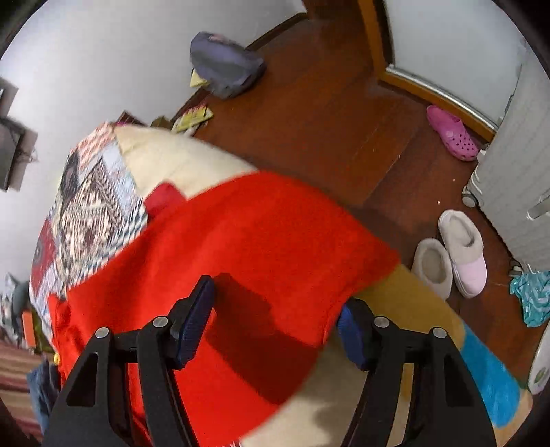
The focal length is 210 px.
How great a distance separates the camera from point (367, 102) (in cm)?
61.4

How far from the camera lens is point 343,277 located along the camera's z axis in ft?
0.32

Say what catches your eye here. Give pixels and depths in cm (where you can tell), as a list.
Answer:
- grey bag [223,65]: 81.0 cm
- pink clog [452,136]

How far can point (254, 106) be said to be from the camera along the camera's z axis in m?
0.86

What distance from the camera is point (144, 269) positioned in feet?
0.47

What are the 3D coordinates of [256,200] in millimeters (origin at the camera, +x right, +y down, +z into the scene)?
(-9, -18, 141)

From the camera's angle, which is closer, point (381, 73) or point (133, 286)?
point (133, 286)

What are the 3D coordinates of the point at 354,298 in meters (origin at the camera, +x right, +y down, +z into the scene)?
(0.039, 0.034, 0.089)

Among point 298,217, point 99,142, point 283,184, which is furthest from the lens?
point 99,142

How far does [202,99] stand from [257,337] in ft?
4.50

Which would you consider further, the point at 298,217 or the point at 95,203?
the point at 95,203

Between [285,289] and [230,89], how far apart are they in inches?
42.85

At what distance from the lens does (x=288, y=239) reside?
11.7cm

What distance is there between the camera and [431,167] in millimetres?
463

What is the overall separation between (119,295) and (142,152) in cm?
26.0

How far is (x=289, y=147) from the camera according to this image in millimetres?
708

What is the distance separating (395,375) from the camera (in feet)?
0.14

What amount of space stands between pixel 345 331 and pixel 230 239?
0.274ft
